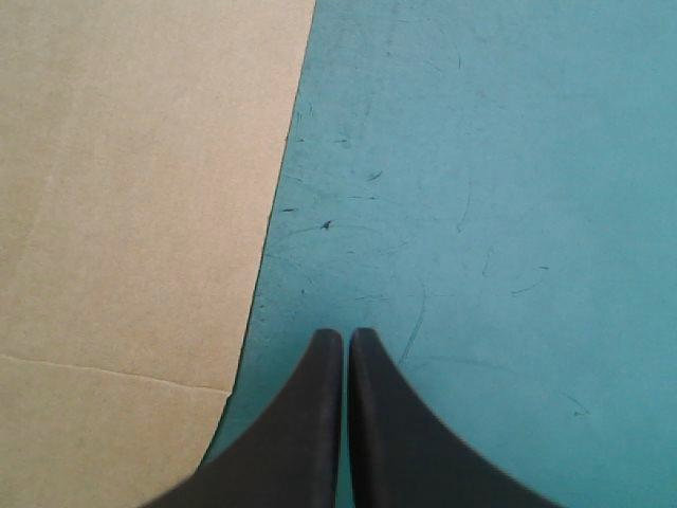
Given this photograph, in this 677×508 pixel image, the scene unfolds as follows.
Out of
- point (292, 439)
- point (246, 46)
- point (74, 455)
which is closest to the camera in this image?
point (292, 439)

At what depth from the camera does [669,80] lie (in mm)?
262

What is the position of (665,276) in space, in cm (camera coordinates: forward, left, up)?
(24.3, -15.1, -2.2)

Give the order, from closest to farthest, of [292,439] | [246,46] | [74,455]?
[292,439] < [74,455] < [246,46]

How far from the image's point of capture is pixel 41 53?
25.1cm

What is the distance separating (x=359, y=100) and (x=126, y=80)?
0.364 feet

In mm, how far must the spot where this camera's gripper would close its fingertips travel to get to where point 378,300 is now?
115

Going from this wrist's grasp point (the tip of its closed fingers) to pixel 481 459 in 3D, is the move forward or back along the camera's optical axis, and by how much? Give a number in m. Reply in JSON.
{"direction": "back", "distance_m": 0.053}

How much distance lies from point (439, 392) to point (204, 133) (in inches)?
6.25

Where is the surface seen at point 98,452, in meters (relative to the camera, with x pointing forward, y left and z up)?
(0.217, 0.098, -0.092)

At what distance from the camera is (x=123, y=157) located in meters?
0.243

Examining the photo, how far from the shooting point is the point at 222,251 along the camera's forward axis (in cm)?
23.6

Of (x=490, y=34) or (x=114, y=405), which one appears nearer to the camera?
(x=114, y=405)

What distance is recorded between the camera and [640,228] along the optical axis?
0.810 feet

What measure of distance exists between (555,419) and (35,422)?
0.220m

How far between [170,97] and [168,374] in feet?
0.417

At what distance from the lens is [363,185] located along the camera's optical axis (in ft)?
0.807

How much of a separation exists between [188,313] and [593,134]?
0.683ft

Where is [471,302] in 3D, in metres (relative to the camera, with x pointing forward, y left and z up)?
(0.237, -0.061, -0.033)

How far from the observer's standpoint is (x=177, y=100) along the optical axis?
0.818 feet

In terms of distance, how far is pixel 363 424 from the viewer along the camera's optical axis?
85 mm

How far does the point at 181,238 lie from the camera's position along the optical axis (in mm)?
237

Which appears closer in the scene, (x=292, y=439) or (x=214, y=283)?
(x=292, y=439)

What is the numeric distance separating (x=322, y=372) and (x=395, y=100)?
0.604ft

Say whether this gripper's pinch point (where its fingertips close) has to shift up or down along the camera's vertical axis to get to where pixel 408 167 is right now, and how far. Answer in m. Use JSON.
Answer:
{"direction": "up", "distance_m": 0.062}

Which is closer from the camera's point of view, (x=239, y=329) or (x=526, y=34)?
(x=239, y=329)

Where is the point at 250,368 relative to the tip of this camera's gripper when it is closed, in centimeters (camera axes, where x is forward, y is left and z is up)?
(10.5, 3.9, -2.8)
